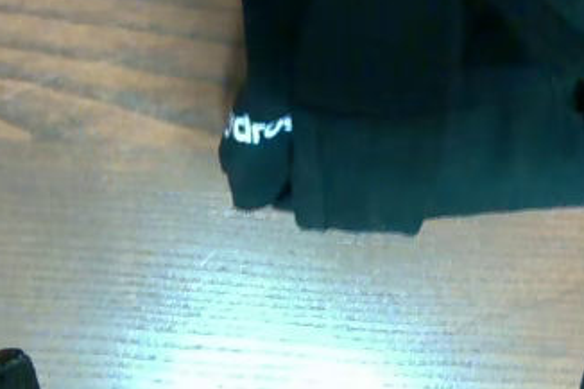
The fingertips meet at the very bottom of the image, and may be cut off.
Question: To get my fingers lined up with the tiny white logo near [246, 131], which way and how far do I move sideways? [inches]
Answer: Left 0.9 inches.

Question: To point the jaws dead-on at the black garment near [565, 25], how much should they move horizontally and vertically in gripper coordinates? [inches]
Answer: Right 3.4 inches and up 1.2 inches.

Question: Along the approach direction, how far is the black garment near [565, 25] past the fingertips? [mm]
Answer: About 127 millimeters.

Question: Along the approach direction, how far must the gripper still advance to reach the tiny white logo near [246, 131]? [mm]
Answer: About 113 millimeters.

